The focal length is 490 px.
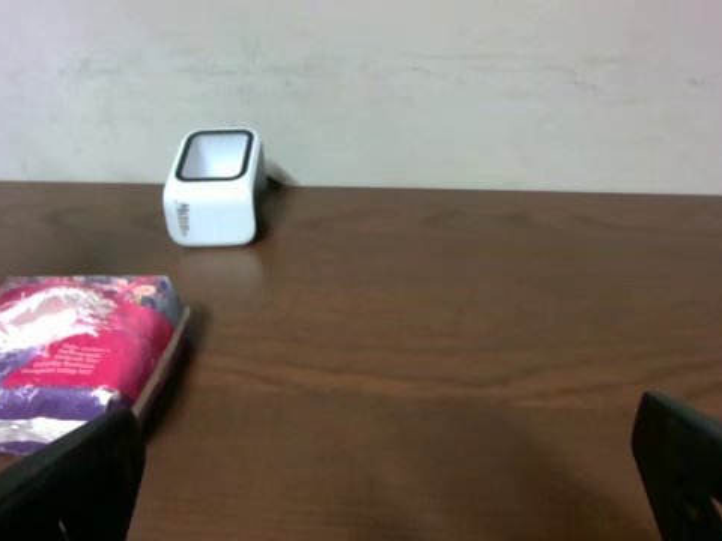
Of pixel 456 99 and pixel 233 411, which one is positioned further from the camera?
pixel 456 99

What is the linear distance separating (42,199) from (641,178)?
732 mm

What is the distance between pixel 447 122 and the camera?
557 mm

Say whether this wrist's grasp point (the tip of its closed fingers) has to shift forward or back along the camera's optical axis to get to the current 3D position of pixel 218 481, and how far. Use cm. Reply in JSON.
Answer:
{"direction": "forward", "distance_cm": 17.8}

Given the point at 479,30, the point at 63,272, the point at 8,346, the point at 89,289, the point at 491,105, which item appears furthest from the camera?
the point at 491,105

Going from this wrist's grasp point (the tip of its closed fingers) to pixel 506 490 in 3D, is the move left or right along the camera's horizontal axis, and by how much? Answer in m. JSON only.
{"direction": "right", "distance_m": 0.075}

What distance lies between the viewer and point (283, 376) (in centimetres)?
34.0

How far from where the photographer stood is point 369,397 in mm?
320

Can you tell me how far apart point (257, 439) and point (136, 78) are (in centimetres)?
48.0

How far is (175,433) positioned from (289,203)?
0.34 meters

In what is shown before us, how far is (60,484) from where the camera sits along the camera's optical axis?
72 millimetres

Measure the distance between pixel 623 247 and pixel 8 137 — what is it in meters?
0.75

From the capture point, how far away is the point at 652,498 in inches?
3.46

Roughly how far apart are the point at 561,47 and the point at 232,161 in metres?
0.36

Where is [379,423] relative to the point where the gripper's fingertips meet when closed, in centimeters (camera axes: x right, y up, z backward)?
(0.9, -6.0, -20.7)

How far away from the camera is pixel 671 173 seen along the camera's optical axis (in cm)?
55.4

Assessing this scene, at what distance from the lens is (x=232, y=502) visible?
261 mm

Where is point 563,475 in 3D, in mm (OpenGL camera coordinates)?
(112, -113, -264)

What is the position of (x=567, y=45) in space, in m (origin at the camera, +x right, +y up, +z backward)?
(0.216, 0.235, -0.498)

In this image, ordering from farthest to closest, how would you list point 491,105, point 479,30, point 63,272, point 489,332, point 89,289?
point 491,105, point 479,30, point 63,272, point 489,332, point 89,289

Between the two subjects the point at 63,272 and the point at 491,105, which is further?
the point at 491,105

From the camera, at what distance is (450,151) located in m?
0.57

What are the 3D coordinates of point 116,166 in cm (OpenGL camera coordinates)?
(-31.8, 13.7, -64.4)

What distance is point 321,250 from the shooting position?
0.48 m

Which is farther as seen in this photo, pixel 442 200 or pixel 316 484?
pixel 442 200

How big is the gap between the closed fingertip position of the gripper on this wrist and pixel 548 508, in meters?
0.20

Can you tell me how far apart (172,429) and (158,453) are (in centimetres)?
1.8
